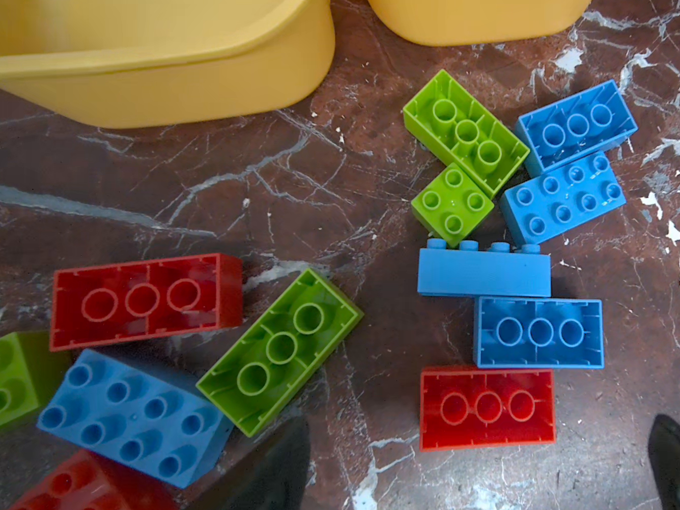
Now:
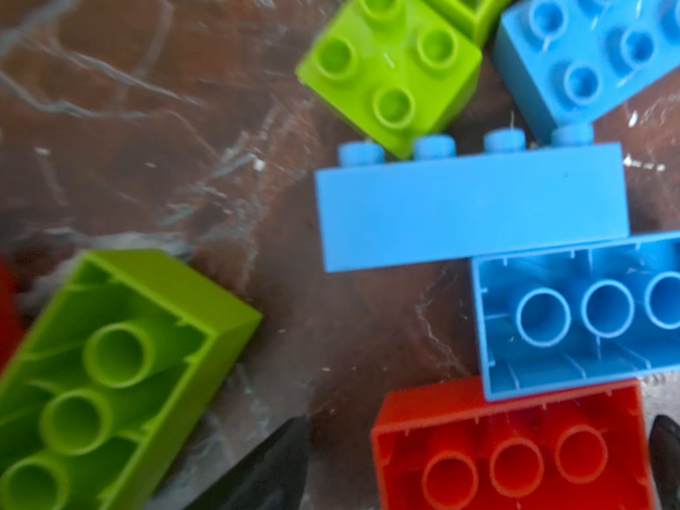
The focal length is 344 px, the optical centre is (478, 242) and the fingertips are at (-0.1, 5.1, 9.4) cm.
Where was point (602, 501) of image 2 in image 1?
[529, 432]
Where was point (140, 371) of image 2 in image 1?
[316, 328]
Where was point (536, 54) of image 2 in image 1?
[518, 210]
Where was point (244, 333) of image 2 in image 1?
[357, 321]
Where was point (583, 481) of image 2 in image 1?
[521, 420]
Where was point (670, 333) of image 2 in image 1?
[570, 349]
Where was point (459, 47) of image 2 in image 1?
[485, 202]
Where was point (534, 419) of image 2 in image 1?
[499, 382]
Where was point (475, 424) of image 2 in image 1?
[470, 379]
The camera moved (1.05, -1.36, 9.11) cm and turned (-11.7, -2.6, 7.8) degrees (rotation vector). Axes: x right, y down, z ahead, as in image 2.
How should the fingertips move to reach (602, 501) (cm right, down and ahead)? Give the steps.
In image 1: (529, 432)
Lens distortion: small
Corrected for the turn = (529, 432) rotated by (11.7, 2.6, -7.8) degrees = (559, 341)
Disparity in y = 341 - 501 = -160 px
Pixels from centre = 341 - 242 = 99 px
Depth = (focal length * move down - pixels from centre * move ahead) / disparity = (344 * (-1.36) - 99 * 9.11) / (-160) = (-467.84 - 901.89) / (-160) = -1369.73 / (-160) = 8.6 cm
Right of the camera ≈ 3.1 cm
Down from the camera ≈ 6.0 cm
Offset = (right, down, depth) - fingertips = (3.1, 6.0, 8.6) - (-0.1, 5.1, 9.4) = (3.2, 0.9, -0.8) cm
Between the fingers? maybe
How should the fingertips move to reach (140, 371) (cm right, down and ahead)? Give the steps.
In image 1: (316, 328)
Lens distortion: small
Corrected for the turn = (316, 328) rotated by (11.7, 2.6, -7.8) degrees = (348, 274)
Disparity in x = 348 - 140 = 208 px
Pixels from centre = 348 - 478 = -130 px
Depth = (focal length * move right - pixels from centre * move ahead) / disparity = (344 * 1.05 - (-130) * 9.11) / 208 = (361.2 - (-1184.3)) / 208 = 1545.5 / 208 = 7.4 cm
Right of the camera ≈ -7.3 cm
Down from the camera ≈ 2.6 cm
Offset = (right, down, depth) - fingertips = (-7.3, 2.6, 7.4) - (-0.1, 5.1, 9.4) = (-7.2, -2.5, -2.0) cm
Between the fingers? no
